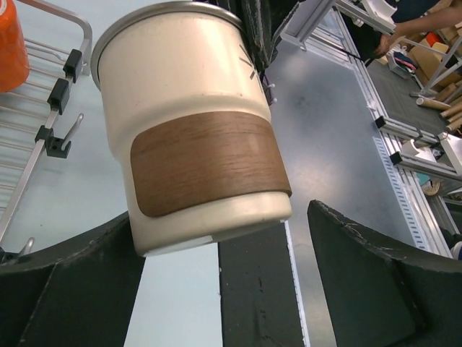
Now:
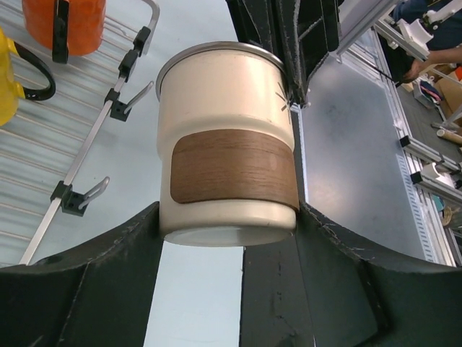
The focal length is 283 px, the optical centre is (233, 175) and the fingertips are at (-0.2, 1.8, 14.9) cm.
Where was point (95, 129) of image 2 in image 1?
[27, 172]
